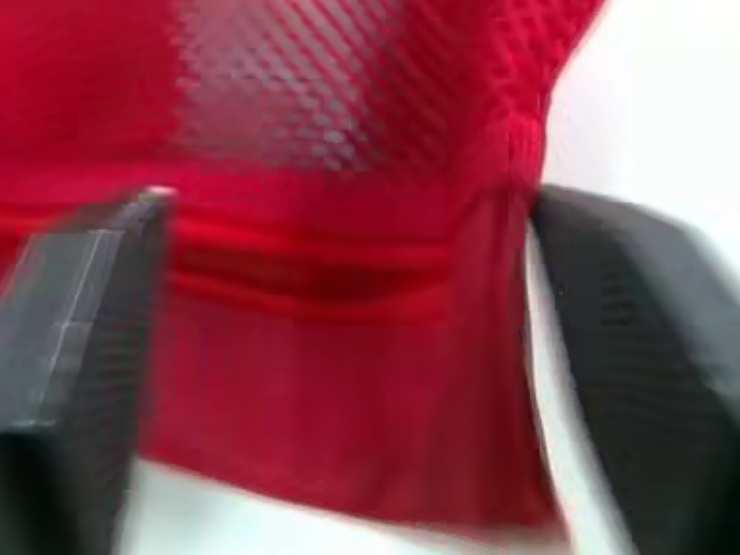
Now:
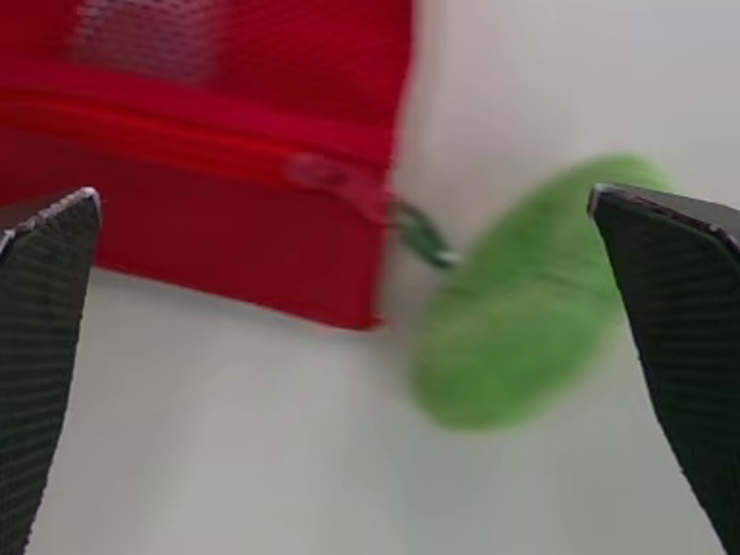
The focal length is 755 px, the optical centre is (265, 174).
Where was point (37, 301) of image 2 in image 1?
on the gripper
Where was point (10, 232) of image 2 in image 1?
on the gripper
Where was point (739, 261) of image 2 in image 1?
on the gripper
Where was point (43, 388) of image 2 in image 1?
on the gripper
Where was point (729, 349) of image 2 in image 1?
on the gripper
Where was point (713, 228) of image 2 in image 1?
on the gripper
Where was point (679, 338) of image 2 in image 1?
on the gripper
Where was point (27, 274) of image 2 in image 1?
on the gripper
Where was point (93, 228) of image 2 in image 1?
on the gripper
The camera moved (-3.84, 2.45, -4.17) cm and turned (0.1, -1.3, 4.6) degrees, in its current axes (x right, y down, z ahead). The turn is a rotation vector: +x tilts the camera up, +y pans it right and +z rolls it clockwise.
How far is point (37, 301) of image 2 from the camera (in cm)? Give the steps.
Match in image 1: it moves with the camera, so can't triangulate
Estimated depth ≈ 7.8 cm
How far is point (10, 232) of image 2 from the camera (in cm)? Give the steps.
Match in image 1: it moves with the camera, so can't triangulate
Estimated depth ≈ 7.4 cm
